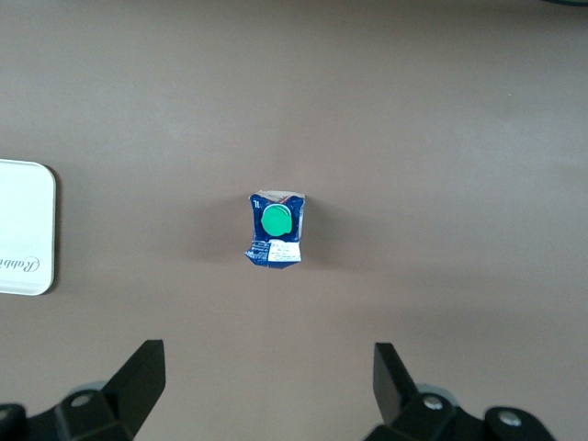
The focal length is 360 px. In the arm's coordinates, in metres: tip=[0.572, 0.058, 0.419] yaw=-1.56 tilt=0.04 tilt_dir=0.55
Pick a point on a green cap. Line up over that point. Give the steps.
Green cap: at (277, 218)
Where the gripper would land: (289, 260)
Offset right in the image ≈ -0.013 m
Offset up in the image ≈ 0.046 m
Image right, in the arm's axes = (cos(yaw), sin(yaw)) = (cos(-1.56), sin(-1.56)) = (0.011, -1.000)
Image up, in the arm's axes = (-sin(yaw), cos(yaw)) = (1.000, 0.011)
Move = offset right × image right + offset up × image up = -0.013 × (0.011, -1.000) + 0.046 × (1.000, 0.011) = (0.046, 0.014) m
Target = tip + move = (0.572, 0.058) + (0.046, 0.014) = (0.618, 0.072) m
Length of the move = √(0.046² + 0.014²) = 0.048 m
Lined up before moving (within 0.02 m)? 0.048 ≥ 0.02, so no
